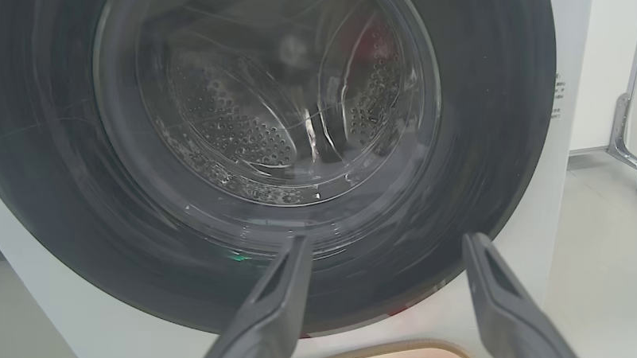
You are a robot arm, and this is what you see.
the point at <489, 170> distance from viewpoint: 34.4 centimetres.
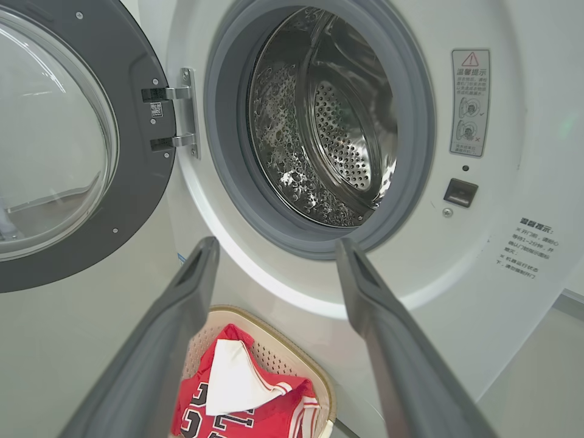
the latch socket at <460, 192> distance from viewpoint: 26.7 centimetres.
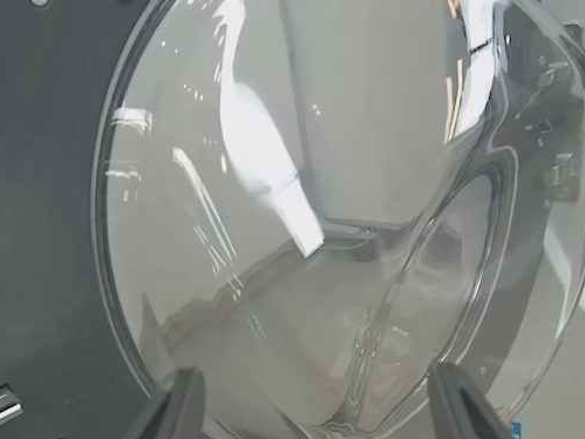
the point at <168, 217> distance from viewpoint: 22.7 centimetres.
